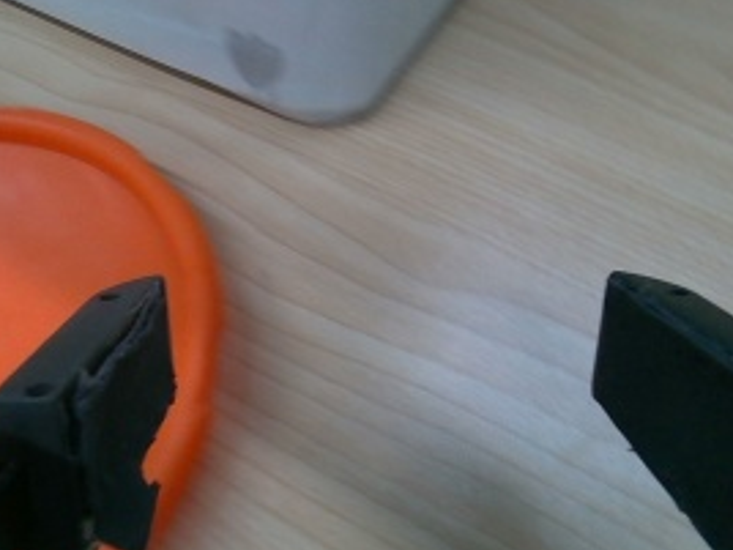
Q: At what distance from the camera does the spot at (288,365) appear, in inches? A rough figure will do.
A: 6
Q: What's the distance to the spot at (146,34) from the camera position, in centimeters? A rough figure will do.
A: 18
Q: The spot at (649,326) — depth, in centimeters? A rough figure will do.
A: 9
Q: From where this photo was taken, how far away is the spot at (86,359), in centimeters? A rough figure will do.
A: 7
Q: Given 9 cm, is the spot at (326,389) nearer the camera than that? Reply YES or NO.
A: NO
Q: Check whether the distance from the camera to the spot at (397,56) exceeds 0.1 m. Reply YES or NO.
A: YES
